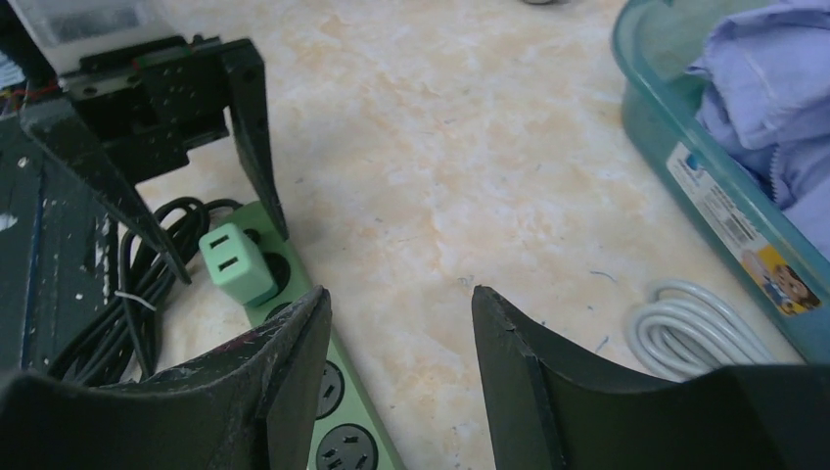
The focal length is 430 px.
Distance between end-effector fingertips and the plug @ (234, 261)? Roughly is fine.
approx 15 cm
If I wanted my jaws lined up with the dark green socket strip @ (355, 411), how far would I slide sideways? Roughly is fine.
3 cm to the left or so.
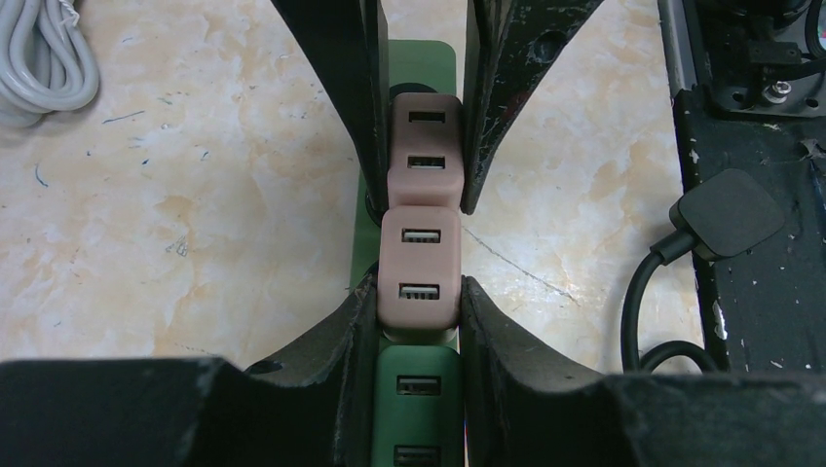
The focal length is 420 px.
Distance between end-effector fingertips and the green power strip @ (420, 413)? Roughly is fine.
approx 5 cm
